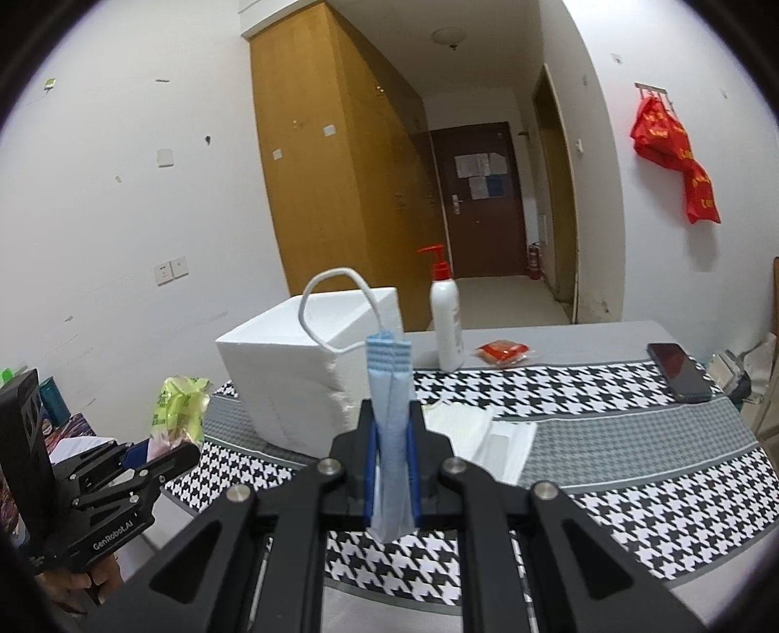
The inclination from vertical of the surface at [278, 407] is 0°.
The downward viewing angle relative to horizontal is 19°.
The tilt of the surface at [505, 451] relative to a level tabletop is 7°.
